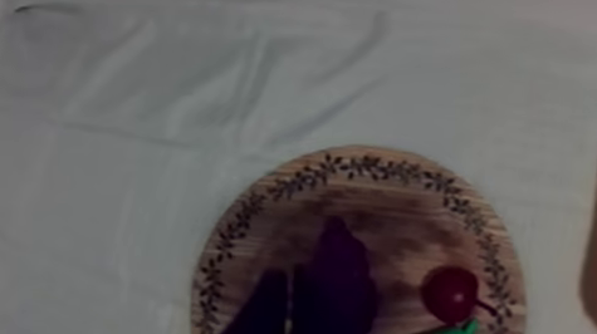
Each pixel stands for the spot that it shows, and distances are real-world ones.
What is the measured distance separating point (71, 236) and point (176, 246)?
0.137 meters

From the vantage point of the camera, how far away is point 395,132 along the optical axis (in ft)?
1.538

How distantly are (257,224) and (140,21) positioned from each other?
0.308m

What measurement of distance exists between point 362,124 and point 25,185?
412mm

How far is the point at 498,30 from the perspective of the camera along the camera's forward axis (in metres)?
0.480

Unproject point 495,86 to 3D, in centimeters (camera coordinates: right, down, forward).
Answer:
(19.9, -8.3, 46.3)

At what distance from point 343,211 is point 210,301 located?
0.152 meters

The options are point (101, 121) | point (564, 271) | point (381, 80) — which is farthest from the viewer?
point (101, 121)

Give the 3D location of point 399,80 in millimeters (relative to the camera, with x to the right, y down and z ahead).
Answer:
(102, -87, 484)

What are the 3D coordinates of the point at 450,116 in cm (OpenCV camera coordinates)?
(14.9, -5.0, 46.3)

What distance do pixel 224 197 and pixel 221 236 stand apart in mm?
41

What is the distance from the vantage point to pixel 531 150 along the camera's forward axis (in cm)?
43.6

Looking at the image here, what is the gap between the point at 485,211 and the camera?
41.7 centimetres

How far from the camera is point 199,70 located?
535 mm

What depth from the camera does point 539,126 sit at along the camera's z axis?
1.449ft

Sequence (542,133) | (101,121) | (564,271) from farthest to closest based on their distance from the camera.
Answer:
(101,121), (542,133), (564,271)

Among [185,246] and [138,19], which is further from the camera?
[138,19]

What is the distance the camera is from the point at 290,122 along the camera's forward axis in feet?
1.618

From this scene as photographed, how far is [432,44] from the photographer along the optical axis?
0.490 m

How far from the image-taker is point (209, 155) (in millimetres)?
501

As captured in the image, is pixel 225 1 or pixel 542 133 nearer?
pixel 542 133

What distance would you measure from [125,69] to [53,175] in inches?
6.08

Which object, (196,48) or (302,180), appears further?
(196,48)
